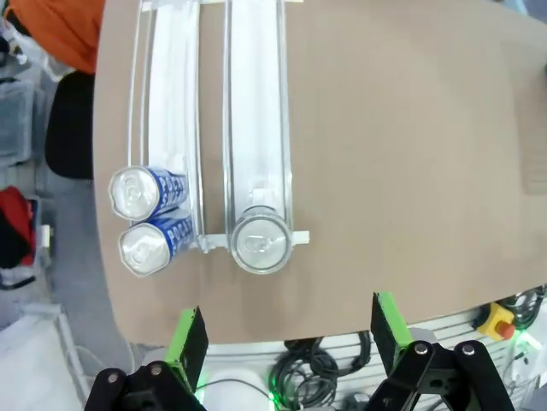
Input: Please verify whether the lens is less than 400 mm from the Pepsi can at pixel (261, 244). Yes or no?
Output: Yes.
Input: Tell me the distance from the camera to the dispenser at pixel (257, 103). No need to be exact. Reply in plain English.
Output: About 395 mm.
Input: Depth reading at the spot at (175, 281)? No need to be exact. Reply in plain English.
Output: Looks like 420 mm.
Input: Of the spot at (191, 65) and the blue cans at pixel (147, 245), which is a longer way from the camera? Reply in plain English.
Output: The spot at (191, 65) is further away.
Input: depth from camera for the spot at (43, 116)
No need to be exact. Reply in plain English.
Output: 1193 mm from the camera.
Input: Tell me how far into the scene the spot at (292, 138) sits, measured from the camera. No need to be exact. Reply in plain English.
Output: Estimated at 409 mm.
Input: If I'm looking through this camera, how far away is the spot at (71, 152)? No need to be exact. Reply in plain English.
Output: Close to 844 mm.
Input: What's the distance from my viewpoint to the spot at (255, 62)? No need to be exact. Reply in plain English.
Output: Looks like 388 mm.
